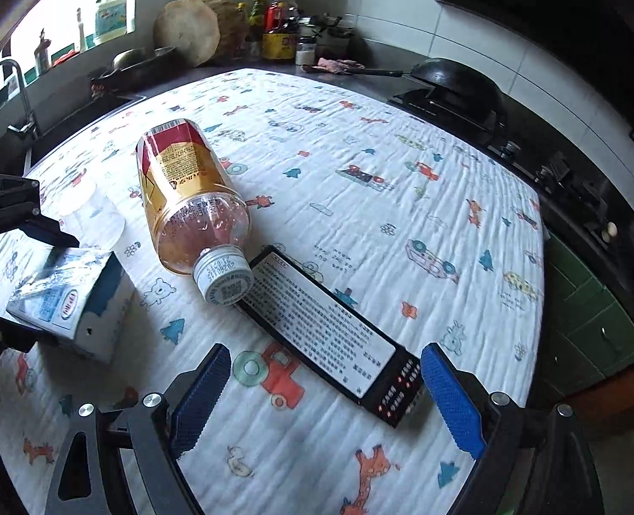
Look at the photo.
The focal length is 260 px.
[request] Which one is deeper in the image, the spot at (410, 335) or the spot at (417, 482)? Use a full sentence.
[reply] Of the two, the spot at (417, 482) and the spot at (410, 335), the farther is the spot at (410, 335).
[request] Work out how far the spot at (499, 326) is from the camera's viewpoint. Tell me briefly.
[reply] The depth of the spot at (499, 326) is 6.9 inches.
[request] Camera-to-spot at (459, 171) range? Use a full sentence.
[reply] From the viewpoint of this photo, the spot at (459, 171) is 12.6 inches away.
